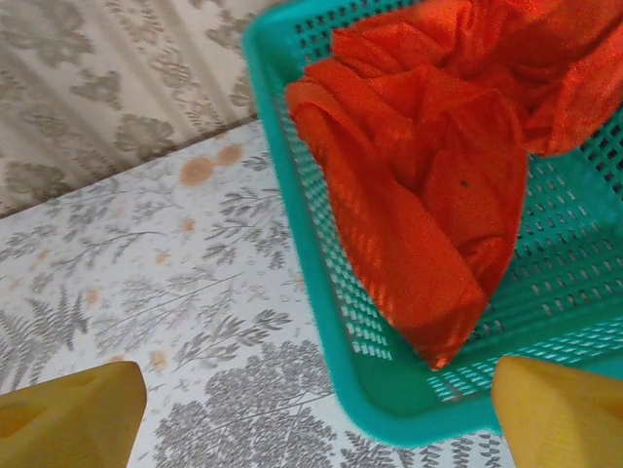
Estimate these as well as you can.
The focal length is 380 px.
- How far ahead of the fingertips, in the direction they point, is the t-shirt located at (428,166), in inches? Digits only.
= 10
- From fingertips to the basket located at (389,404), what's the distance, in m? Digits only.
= 0.11
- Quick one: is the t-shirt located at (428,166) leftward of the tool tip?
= no
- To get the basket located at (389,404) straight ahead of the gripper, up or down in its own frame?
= down
